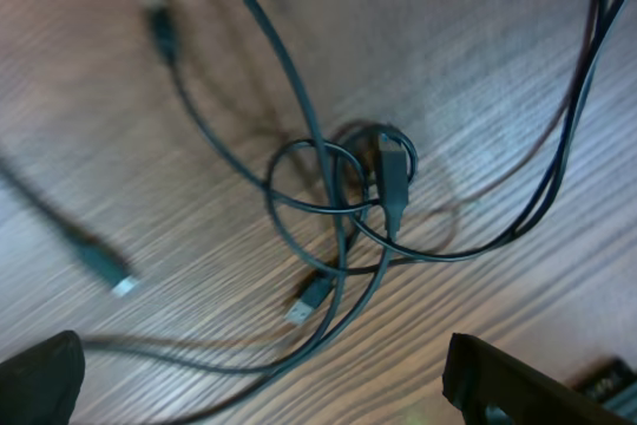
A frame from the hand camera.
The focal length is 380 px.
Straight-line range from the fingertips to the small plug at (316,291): 11.6 centimetres.
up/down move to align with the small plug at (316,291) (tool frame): 5.4 centimetres down.
